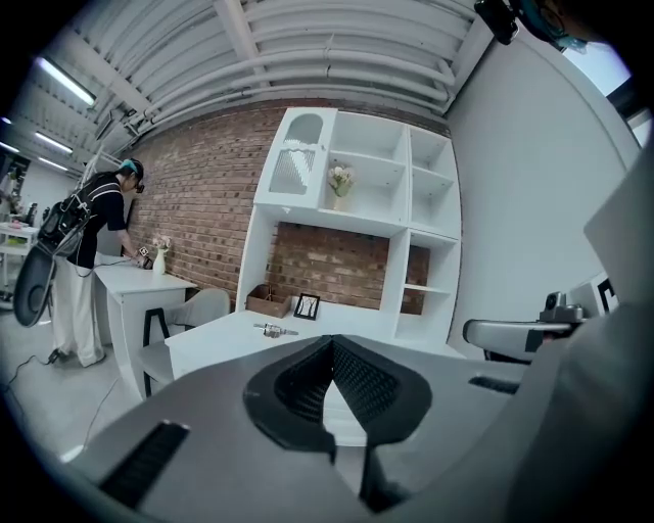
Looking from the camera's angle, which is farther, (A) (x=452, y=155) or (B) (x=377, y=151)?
(B) (x=377, y=151)

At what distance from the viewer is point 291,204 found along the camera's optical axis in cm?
63.9

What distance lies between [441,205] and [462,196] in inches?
18.15

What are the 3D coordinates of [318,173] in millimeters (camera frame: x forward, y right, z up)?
(644, -41, 399)

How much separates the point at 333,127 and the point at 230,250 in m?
1.011

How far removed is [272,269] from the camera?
3.161 feet

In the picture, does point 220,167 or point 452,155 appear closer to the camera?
point 452,155

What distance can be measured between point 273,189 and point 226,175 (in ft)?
2.498

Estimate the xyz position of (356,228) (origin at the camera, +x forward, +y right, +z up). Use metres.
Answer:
(0.813, 0.155, 0.176)

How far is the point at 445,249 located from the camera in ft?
2.356

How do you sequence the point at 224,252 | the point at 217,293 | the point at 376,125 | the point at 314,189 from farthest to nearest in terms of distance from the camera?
the point at 224,252 > the point at 217,293 > the point at 376,125 > the point at 314,189

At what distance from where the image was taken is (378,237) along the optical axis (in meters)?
0.946

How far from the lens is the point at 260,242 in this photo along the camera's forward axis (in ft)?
2.527

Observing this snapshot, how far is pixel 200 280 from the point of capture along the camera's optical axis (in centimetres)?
98.2

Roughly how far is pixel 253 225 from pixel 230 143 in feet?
3.540

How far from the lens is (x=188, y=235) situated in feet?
3.318

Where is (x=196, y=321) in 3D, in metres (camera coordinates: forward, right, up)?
(0.773, -0.831, -0.386)

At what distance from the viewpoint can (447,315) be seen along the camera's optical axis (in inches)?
24.73

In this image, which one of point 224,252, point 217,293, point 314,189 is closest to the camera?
point 314,189

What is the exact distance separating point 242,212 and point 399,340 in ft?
4.048

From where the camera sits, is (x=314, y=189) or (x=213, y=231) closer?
(x=314, y=189)

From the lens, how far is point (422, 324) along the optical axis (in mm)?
788

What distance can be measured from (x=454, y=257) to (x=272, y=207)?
36.35 inches
